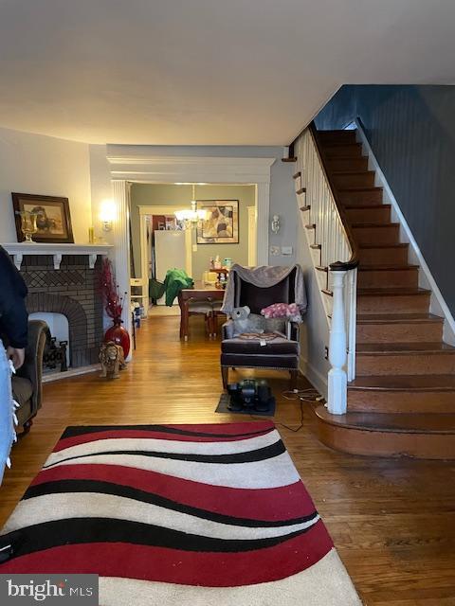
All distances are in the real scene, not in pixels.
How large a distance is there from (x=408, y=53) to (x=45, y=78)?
2.24 m

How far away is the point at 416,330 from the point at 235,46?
2.38 metres

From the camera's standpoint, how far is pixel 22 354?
1825 millimetres

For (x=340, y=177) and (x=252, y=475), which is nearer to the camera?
(x=252, y=475)

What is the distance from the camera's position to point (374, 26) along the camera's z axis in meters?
2.12

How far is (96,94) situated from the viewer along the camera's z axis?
3.07 meters

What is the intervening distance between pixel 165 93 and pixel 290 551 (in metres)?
2.90

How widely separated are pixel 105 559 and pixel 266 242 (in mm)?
3711

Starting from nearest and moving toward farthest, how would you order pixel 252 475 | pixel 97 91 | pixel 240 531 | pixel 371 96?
pixel 240 531
pixel 252 475
pixel 97 91
pixel 371 96

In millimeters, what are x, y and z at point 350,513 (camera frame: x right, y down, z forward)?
(583, 1001, 2039)

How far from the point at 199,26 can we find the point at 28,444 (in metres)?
2.63

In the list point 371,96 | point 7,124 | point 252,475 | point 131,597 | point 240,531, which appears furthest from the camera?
point 371,96

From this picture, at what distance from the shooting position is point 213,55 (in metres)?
2.46

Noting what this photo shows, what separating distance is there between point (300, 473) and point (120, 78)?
267cm

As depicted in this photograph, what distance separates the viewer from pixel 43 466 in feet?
8.08

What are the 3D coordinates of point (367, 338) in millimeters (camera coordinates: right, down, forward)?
(1077, 274, 3311)

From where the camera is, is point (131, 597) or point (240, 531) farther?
point (240, 531)

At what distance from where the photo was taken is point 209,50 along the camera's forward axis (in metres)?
2.39

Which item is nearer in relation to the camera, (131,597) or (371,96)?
(131,597)

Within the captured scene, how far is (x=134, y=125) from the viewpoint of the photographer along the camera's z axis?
383 centimetres

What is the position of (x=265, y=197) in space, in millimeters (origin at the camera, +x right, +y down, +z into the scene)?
(426, -1173, 4770)

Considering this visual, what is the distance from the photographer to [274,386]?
3.98 metres

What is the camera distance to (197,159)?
468cm
